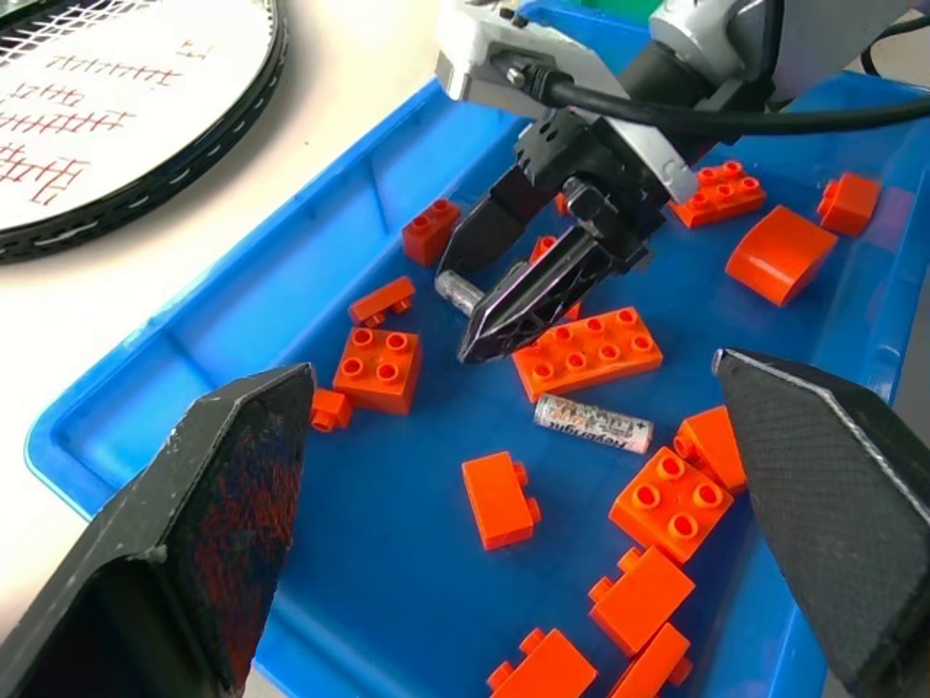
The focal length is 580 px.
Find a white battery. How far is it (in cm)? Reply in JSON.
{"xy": [599, 425], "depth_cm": 22.0}
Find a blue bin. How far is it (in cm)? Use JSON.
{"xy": [395, 607], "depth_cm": 19.4}
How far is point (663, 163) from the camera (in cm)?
17.9
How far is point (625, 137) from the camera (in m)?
0.180
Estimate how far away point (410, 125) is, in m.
0.271
